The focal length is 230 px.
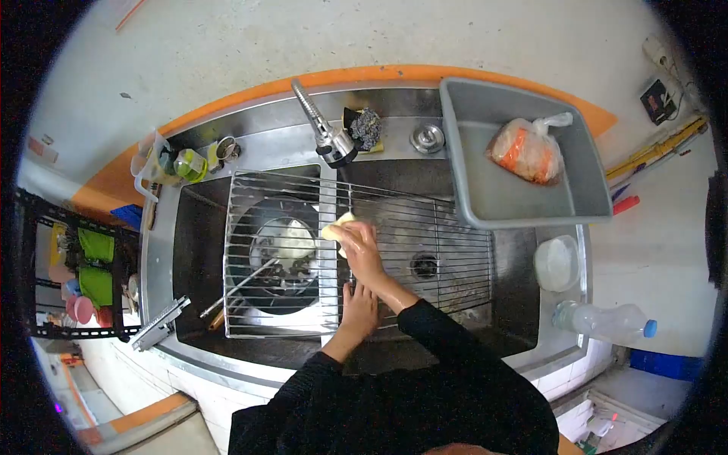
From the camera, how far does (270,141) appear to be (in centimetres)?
57.1

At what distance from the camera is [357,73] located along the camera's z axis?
1.466 ft

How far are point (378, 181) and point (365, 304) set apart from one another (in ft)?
1.491

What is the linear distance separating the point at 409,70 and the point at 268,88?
338 millimetres

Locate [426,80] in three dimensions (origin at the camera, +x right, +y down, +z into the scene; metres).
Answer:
(0.138, -0.356, 0.461)

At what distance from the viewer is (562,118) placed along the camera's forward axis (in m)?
0.427

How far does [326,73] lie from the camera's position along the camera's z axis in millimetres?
438

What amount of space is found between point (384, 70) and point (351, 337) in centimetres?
57.1

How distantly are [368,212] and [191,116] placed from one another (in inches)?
26.55

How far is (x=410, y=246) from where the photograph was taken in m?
0.817

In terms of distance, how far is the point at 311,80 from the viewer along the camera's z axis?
0.451 metres

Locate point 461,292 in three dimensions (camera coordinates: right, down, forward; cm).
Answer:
(33.3, 22.8, 76.8)

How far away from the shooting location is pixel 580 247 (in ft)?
1.526

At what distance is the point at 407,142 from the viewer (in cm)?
55.4

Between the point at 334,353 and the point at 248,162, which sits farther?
the point at 248,162

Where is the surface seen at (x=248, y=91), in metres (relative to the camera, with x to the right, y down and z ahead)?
(-0.301, -0.343, 0.447)

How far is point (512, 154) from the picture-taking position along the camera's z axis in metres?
0.483

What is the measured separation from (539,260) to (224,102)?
90.7 centimetres

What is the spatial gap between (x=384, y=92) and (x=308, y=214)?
0.486 metres
